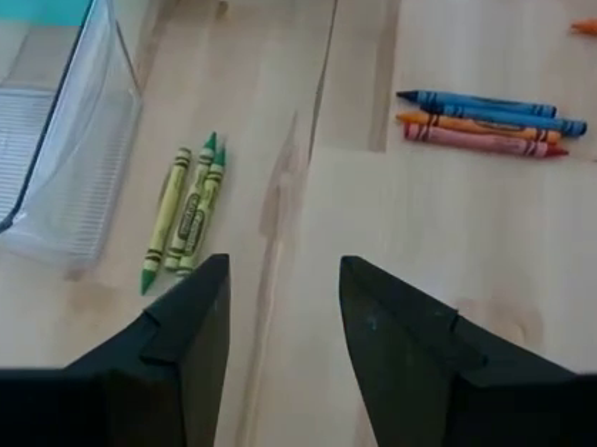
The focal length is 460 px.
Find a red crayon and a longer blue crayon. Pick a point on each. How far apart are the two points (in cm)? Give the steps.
Red crayon: pixel (419, 133), depth ≈ 27.7 cm
Longer blue crayon: pixel (419, 97), depth ≈ 28.7 cm
Gap across the image ≈ 2.4 cm
Depth gap = 28.7 - 27.7 = 1.0 cm
Distance = √(gap across the image² + depth gap²) = √(2.4² + 1.0²) = 2.6 cm
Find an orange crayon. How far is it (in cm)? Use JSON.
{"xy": [466, 125], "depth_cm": 27.4}
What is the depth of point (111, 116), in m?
0.314
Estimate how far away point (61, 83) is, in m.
0.199
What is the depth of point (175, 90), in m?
0.317
